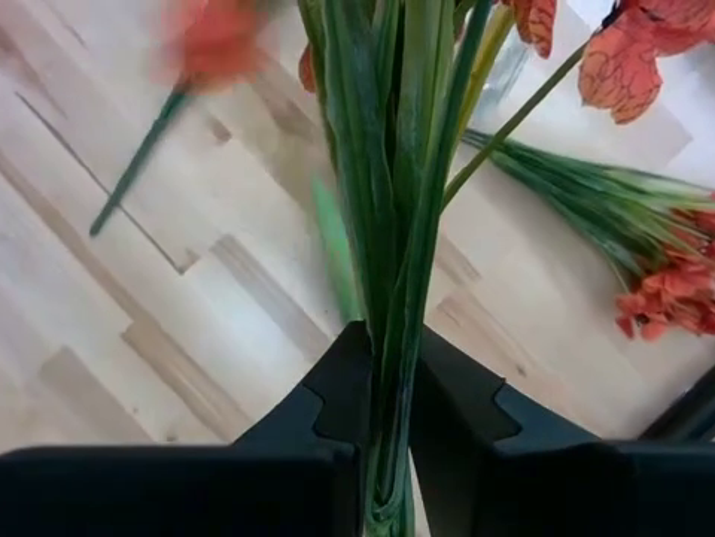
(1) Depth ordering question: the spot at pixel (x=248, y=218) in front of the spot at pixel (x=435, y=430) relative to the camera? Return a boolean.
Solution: false
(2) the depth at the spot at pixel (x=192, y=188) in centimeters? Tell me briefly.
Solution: That's 31.0 centimeters.
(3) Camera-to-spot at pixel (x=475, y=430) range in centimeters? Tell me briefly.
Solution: About 6.1 centimeters.
